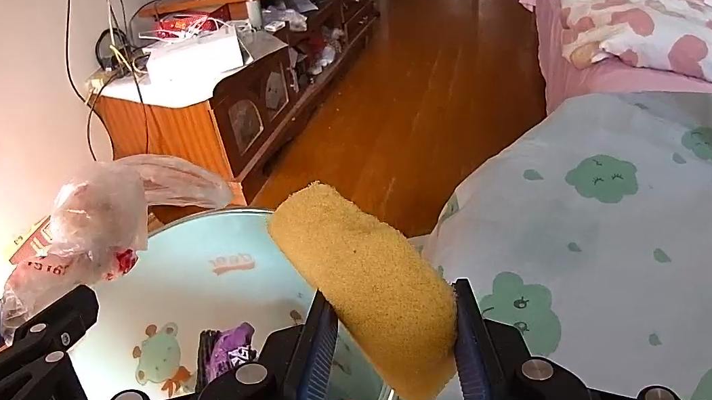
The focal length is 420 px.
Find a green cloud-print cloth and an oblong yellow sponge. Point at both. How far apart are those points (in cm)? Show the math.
Green cloud-print cloth: at (639, 288), depth ≈ 20.5 cm
Oblong yellow sponge: at (391, 300), depth ≈ 10.4 cm
Gap in the image plane ≈ 14.6 cm
Depth gap = 20.5 - 10.4 = 10.1 cm
Total distance = sqrt(gap in the image plane^2 + depth gap^2) = sqrt(14.6^2 + 10.1^2) = 17.8 cm
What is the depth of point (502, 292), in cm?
21.0
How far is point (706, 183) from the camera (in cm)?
27.0
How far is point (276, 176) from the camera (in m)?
1.274
